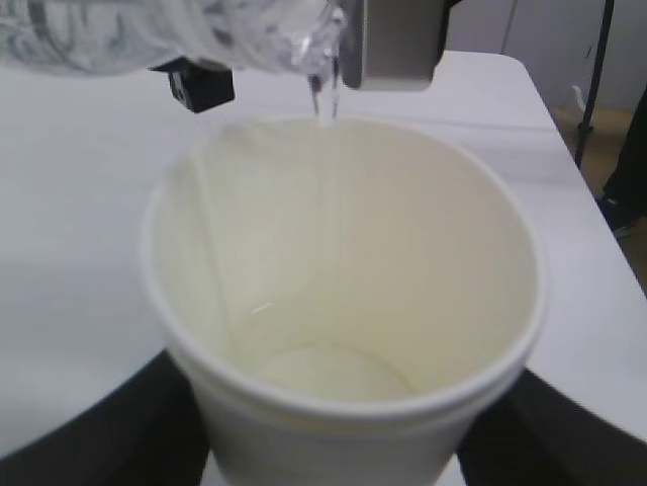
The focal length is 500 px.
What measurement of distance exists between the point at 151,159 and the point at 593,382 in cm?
29.1

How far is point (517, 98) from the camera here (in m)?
0.43

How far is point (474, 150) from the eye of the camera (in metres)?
0.36

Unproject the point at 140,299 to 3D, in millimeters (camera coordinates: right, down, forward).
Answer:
(-90, 36, 245)

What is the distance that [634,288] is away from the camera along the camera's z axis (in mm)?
260

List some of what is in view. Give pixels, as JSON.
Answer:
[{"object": "cup", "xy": [344, 396]}, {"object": "water", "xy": [324, 95]}]

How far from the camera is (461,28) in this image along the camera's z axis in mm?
1636

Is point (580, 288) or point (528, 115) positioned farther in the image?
point (528, 115)

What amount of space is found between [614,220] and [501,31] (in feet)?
2.32

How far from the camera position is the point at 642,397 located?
0.21 m

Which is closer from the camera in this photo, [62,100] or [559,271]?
[559,271]

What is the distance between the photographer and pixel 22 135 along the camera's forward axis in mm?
365

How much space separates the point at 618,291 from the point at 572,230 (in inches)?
1.91

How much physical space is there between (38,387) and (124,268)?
2.84 inches

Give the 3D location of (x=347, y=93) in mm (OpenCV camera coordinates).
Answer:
(20, -116, 434)

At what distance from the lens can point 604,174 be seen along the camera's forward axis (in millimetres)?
1600

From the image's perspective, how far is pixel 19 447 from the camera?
18.4 centimetres

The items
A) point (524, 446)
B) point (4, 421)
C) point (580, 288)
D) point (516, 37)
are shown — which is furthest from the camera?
point (516, 37)
